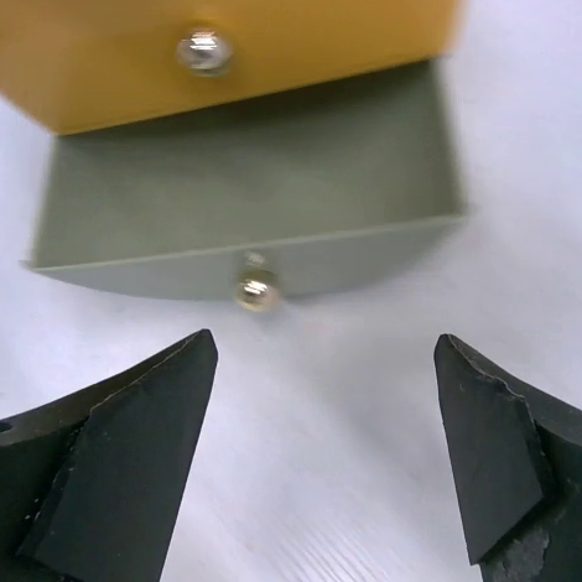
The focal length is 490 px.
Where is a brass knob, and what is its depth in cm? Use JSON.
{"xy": [204, 52], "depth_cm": 20.4}
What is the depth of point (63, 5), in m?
0.193
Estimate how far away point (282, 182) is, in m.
0.309
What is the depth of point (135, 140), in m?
0.300
